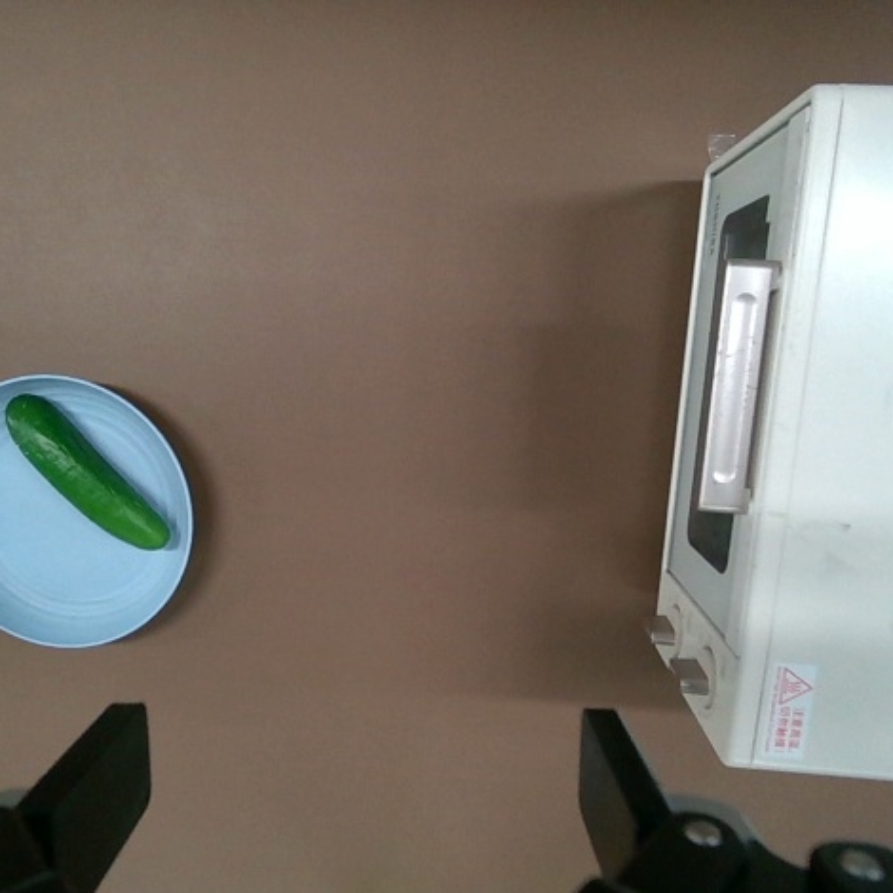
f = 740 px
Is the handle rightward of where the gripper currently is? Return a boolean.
True
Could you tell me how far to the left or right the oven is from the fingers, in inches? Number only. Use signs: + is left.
-9.6
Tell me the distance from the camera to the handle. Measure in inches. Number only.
15.2
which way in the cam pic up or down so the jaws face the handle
up
